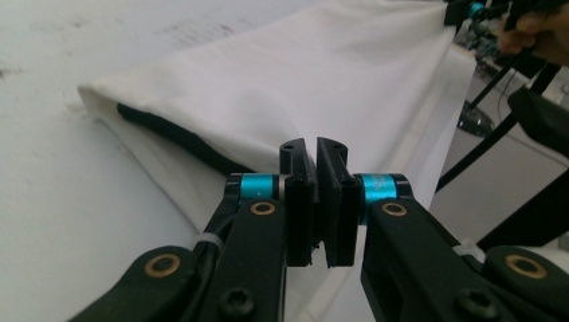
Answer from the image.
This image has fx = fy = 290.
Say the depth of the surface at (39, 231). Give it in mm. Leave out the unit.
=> 125
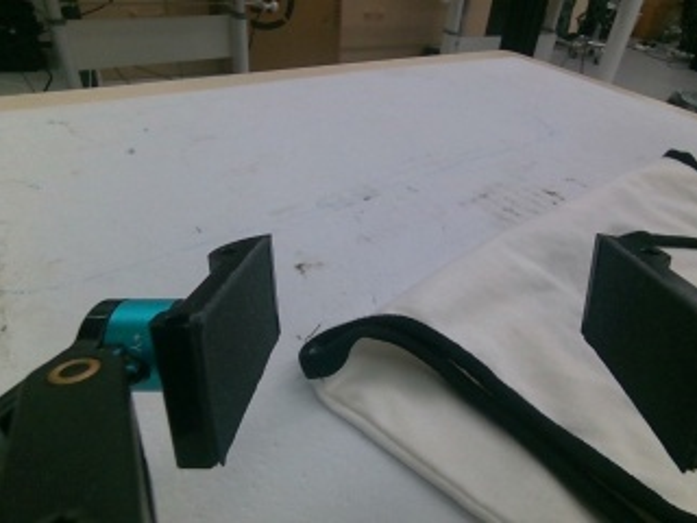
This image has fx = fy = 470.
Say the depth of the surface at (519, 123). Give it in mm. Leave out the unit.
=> 409
